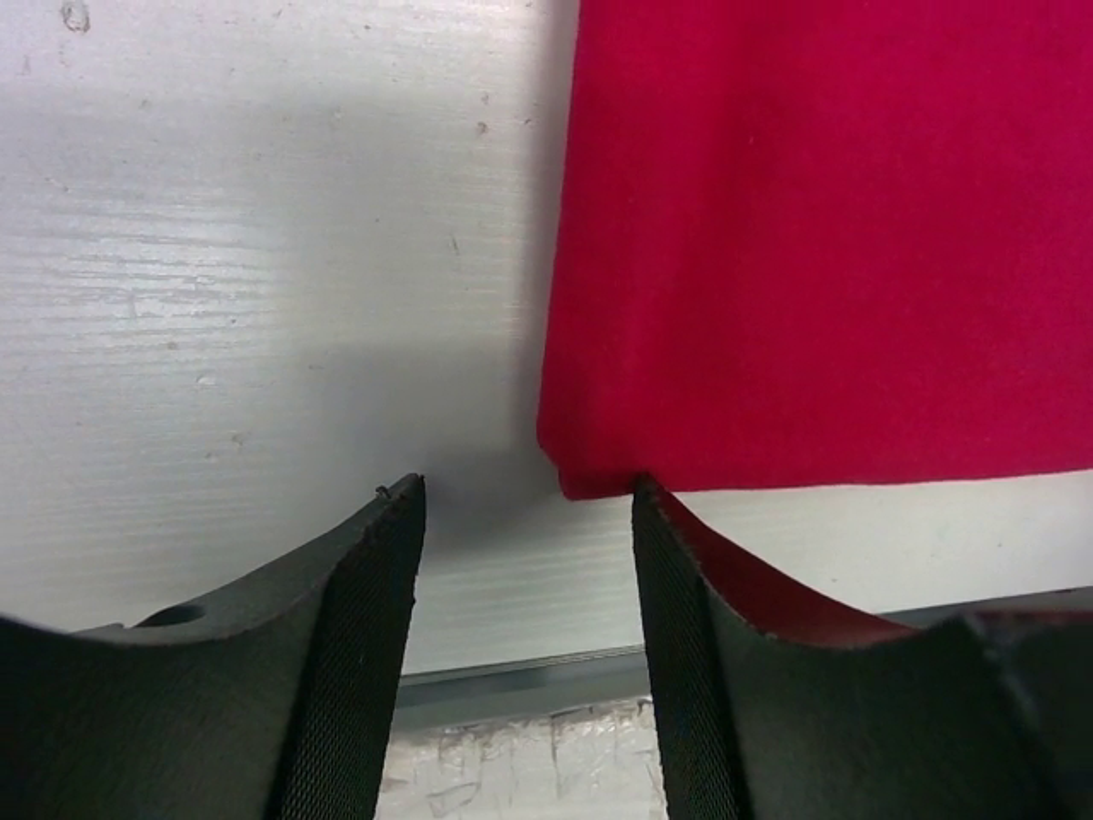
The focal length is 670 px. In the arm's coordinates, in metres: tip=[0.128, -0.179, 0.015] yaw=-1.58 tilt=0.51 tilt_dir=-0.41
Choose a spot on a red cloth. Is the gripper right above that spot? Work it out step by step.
Red cloth: at (825, 265)
Where the gripper would land: (511, 499)
Offset right in the picture ≈ 0.066 m
Offset up in the picture ≈ 0.056 m
Picture right, in the arm's axes = (cos(yaw), sin(yaw)) = (cos(-1.58), sin(-1.58)) = (-0.009, -1.000)
Picture up, in the arm's axes = (-sin(yaw), cos(yaw)) = (1.000, -0.009)
Move = offset right * picture right + offset up * picture up = 0.066 * (-0.009, -1.000) + 0.056 * (1.000, -0.009) = (0.055, -0.067) m
Goal = tip + move = (0.128, -0.179) + (0.055, -0.067) = (0.183, -0.246) m
Distance to move = sqrt(0.055^2 + (-0.067)^2) = 0.087 m
Lined up (within 0.02 m)? 0.087 >= 0.02, so no
